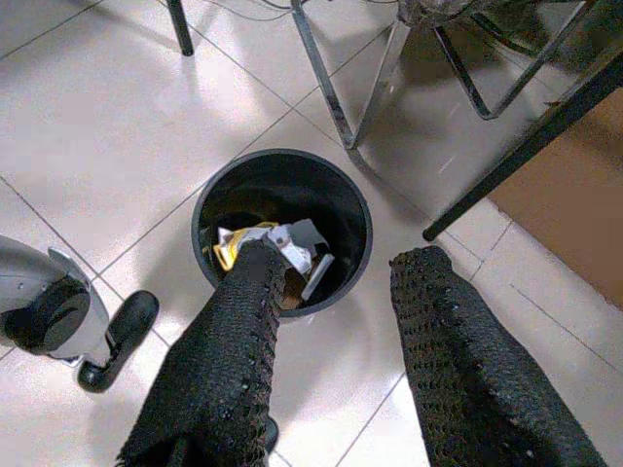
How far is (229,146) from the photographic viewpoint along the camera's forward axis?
82.6 cm

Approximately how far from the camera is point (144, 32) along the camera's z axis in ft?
2.959

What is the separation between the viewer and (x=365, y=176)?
0.835m

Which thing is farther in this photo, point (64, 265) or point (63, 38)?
point (63, 38)

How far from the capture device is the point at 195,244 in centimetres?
51.2

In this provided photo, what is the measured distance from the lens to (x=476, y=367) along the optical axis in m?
0.061

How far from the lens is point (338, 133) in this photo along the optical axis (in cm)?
86.5

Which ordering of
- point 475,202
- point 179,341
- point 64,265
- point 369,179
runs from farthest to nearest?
point 369,179
point 475,202
point 64,265
point 179,341

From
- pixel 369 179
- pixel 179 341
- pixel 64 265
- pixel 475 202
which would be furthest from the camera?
pixel 369 179

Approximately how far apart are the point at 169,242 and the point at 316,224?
28.0 centimetres

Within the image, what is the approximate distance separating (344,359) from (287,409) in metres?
0.127

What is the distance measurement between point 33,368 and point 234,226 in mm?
392

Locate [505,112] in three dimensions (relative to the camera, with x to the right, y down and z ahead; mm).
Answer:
(463, -277, 927)

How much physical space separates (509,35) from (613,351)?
78.0cm

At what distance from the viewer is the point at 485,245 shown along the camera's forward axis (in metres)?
0.810

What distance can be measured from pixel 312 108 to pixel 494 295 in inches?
21.39

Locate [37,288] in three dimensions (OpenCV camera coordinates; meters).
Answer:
(-0.237, 0.051, 0.345)

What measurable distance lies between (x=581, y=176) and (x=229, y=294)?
746mm

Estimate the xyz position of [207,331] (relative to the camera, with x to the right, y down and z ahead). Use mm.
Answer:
(-17, 17, 65)

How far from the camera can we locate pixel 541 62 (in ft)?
2.458

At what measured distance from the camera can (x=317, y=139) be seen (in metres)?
0.852

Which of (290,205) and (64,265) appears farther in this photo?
(290,205)
